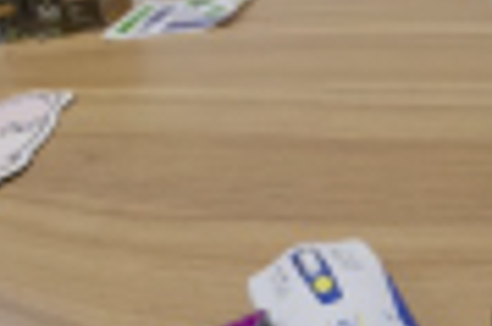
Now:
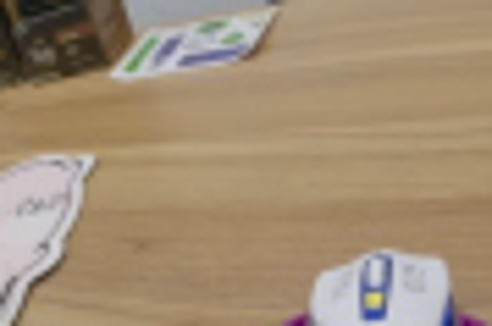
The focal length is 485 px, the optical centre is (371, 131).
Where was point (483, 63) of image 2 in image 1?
[423, 41]
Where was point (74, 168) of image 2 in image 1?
[55, 100]
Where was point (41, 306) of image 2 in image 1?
[2, 200]
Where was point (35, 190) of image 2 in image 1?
[19, 117]
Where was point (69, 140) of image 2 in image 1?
[56, 82]
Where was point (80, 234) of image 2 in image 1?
[47, 148]
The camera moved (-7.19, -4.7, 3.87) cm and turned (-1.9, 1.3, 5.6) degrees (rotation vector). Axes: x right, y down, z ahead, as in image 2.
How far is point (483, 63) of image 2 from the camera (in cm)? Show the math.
In image 1: (423, 41)
Lens distortion: small
Corrected for the turn = (423, 41) rotated by (1.9, -1.3, -5.6) degrees = (402, 20)
Parallax in x = 402 − 483 = -81 px
Pixels from centre = 402 − 371 = 31 px
Depth = (focal length × move right − pixels from centre × move ahead) ÷ parallax = (485 × (-7.19) − 31 × 3.87) ÷ (-81) = (-3487.15 − 119.97) ÷ (-81) = -3607.12 ÷ (-81) = 44.5 cm
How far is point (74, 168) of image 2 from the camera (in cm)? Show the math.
In image 1: (55, 100)
Lens distortion: too large to triangulate
Depth ≈ 38.9 cm
